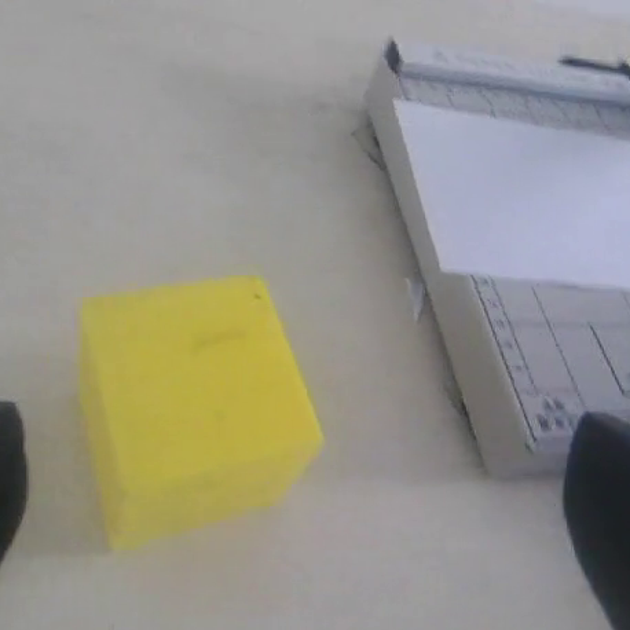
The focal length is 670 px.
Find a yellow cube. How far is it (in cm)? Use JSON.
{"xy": [197, 399], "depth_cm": 20.0}
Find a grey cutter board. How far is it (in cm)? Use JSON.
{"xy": [604, 370], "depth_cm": 28.5}
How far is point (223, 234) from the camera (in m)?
0.32
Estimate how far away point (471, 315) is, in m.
0.29
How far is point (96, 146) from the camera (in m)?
0.33
